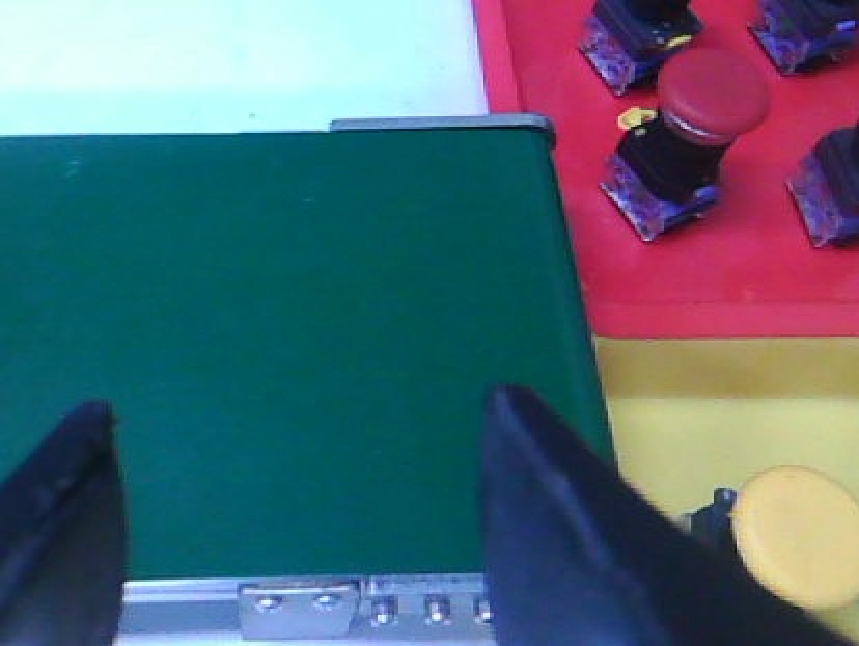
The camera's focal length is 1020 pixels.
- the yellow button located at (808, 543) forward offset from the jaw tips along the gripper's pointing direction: 13 centimetres
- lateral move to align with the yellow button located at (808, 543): right 13 centimetres
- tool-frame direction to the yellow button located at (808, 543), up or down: down
